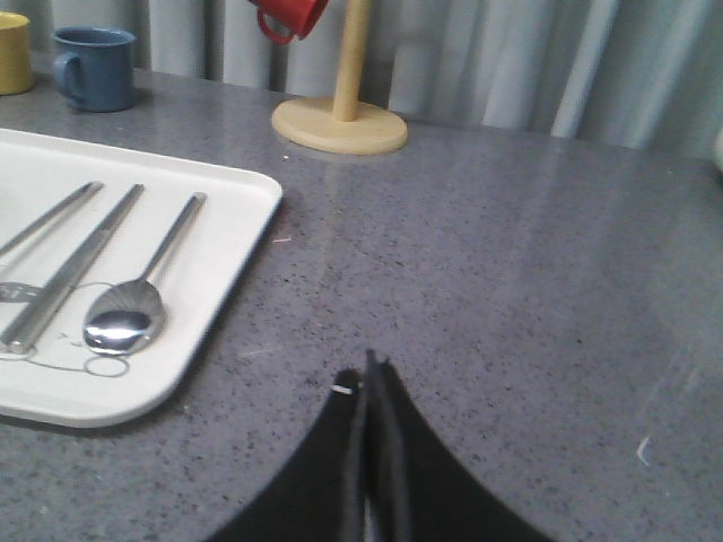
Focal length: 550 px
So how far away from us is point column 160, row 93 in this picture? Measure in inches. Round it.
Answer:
25 inches
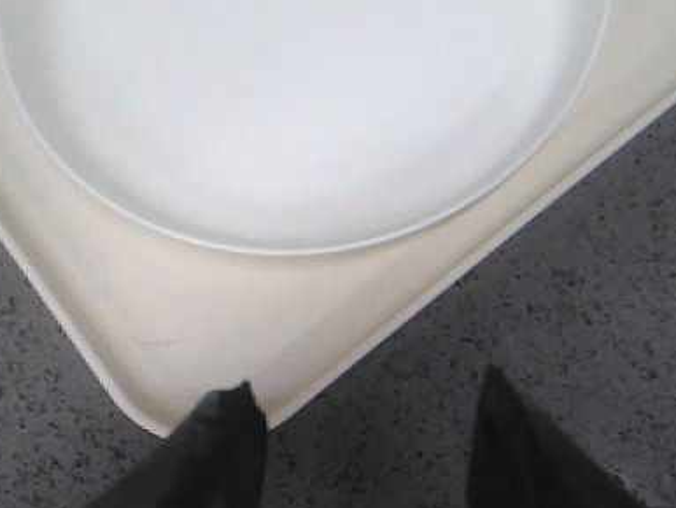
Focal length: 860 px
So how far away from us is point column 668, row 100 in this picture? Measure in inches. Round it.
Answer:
10 inches
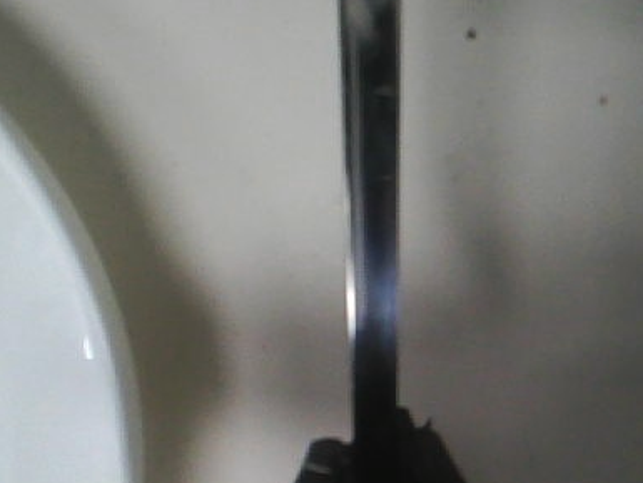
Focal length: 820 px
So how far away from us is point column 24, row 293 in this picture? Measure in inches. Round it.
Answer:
6 inches
